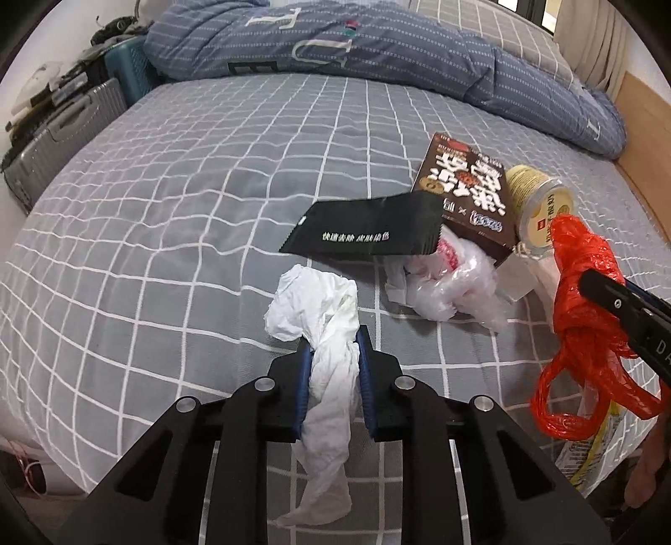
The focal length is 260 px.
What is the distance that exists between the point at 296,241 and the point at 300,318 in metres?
0.10

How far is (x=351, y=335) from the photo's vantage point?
10.8 centimetres

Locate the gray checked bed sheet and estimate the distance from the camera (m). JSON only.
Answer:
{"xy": [176, 201], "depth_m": 0.226}

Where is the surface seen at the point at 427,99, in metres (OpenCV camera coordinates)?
(0.228, -0.425, 0.486)

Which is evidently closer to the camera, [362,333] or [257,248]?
[362,333]

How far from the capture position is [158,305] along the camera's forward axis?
16.3 cm

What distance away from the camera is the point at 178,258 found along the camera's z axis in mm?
187

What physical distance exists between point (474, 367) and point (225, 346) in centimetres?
17.2

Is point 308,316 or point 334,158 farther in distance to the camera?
point 334,158

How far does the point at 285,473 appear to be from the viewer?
108mm

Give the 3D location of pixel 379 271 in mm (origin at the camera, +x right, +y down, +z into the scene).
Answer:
(34, -3, 187)

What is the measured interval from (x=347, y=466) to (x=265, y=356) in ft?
0.27

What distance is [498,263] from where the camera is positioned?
171mm

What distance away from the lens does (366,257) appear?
0.630 feet

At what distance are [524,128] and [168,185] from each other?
864 millimetres

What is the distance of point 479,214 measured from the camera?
17.3 centimetres

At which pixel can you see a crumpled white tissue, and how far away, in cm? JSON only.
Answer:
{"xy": [325, 360], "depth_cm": 9.5}

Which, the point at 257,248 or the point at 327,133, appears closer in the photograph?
the point at 257,248

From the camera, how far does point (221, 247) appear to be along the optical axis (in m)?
0.19
